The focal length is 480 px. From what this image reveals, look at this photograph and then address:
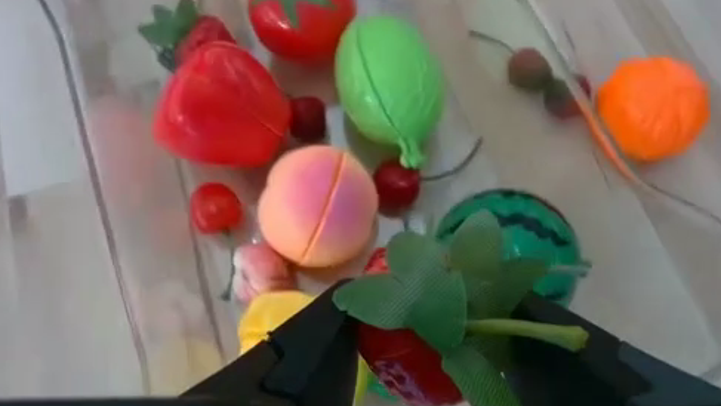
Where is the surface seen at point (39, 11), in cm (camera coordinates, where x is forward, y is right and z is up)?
(29.4, -19.0, 11.4)

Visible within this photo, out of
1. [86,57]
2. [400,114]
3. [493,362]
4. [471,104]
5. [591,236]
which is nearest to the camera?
[493,362]

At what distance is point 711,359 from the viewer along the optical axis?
0.212 m

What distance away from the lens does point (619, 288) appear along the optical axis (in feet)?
0.738

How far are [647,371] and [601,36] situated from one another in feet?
0.857

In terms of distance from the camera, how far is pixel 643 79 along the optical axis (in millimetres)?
225

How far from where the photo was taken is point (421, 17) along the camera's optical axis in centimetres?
28.2

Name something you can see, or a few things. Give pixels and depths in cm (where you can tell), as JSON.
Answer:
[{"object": "leafy red strawberry", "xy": [416, 353], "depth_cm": 8.7}, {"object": "melon", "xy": [510, 234]}]

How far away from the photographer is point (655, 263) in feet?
0.747

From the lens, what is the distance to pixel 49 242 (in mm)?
245

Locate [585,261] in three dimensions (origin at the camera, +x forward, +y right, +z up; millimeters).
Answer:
(227, 110, -28)

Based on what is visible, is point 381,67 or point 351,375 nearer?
point 351,375

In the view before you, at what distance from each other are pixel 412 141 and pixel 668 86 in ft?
0.410

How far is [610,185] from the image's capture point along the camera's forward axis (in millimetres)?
242

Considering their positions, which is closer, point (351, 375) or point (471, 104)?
point (351, 375)

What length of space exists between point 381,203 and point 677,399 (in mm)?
175

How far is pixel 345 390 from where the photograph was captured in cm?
8.4

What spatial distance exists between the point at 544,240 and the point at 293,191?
0.330ft
